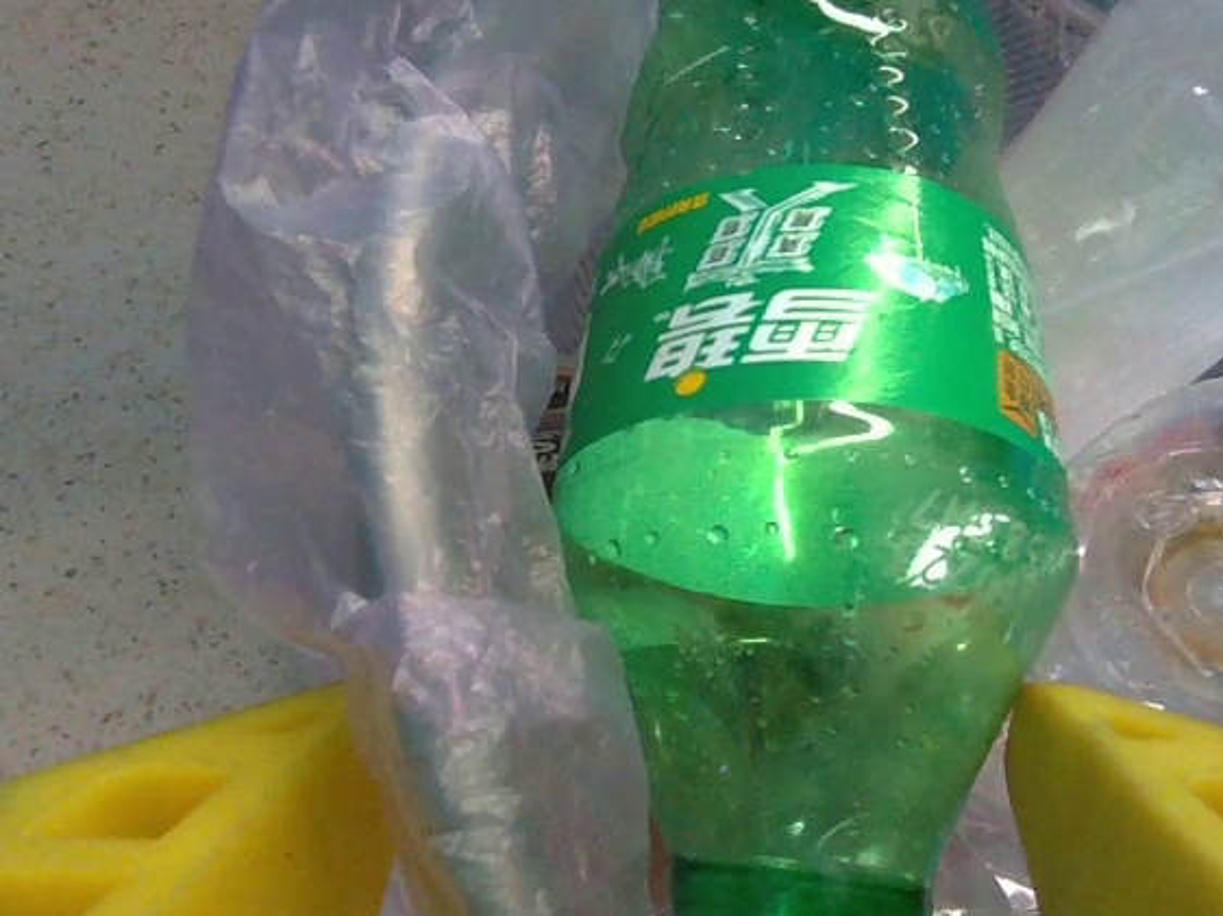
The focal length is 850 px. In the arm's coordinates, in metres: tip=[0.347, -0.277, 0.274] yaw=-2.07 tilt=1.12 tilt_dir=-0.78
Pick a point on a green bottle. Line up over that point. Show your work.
Green bottle: at (817, 549)
Where the gripper would land: (707, 727)
Error right in the picture ≈ 0.005 m
Error up in the picture ≈ 0.016 m
Picture right, in the arm's axes = (cos(yaw), sin(yaw)) = (cos(-2.07), sin(-2.07)) = (-0.479, -0.878)
Picture up, in the arm's axes = (-sin(yaw), cos(yaw)) = (0.878, -0.479)
Move = error right * picture right + error up * picture up = 0.005 * (-0.479, -0.878) + 0.016 * (0.878, -0.479) = (0.012, -0.012) m
Goal = tip + move = (0.347, -0.277) + (0.012, -0.012) = (0.359, -0.289) m
Distance to move = sqrt(0.012^2 + (-0.012)^2) = 0.017 m
Lined up before the move (within 0.02 m)? 0.017 < 0.02, so yes
